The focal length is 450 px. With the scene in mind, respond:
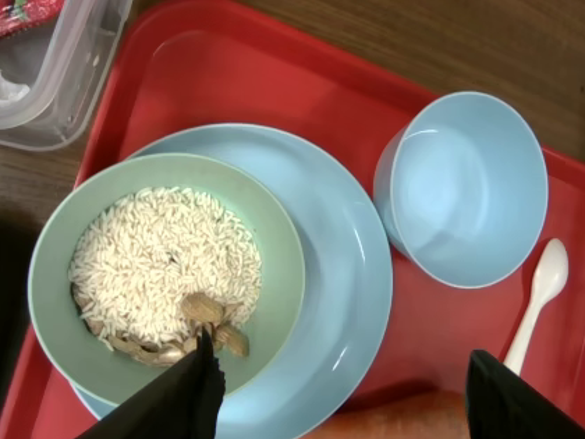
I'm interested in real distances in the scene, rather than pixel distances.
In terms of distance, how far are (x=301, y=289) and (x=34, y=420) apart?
5.92 inches

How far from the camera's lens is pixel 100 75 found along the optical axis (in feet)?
0.804

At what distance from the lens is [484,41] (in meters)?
0.319

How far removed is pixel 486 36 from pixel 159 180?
0.834 ft

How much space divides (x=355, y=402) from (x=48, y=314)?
0.622ft

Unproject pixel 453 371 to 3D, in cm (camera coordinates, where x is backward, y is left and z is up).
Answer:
(-31.9, -11.7, -11.1)

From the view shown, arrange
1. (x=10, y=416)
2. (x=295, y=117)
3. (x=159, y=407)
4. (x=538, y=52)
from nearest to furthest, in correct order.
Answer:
1. (x=159, y=407)
2. (x=10, y=416)
3. (x=295, y=117)
4. (x=538, y=52)

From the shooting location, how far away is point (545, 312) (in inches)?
13.49

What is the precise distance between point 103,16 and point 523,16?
0.292 meters

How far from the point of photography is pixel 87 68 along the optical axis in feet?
0.793

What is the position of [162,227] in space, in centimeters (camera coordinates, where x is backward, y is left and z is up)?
(-24.4, 6.7, -0.4)

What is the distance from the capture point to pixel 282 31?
25.8cm

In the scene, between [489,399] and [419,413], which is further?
[419,413]

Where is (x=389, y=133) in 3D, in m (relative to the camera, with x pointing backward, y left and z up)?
(-0.296, -0.065, 0.058)

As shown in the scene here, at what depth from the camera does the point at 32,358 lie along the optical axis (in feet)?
0.761

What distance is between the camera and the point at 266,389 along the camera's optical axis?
0.908ft

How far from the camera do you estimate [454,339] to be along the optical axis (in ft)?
1.043

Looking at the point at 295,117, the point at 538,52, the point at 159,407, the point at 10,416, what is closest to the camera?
the point at 159,407

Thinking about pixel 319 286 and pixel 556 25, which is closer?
pixel 319 286

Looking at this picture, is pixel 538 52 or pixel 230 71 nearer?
pixel 230 71

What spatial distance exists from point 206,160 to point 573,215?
30.1 cm

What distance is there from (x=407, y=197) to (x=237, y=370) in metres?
0.155

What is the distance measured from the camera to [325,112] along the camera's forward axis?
0.929ft
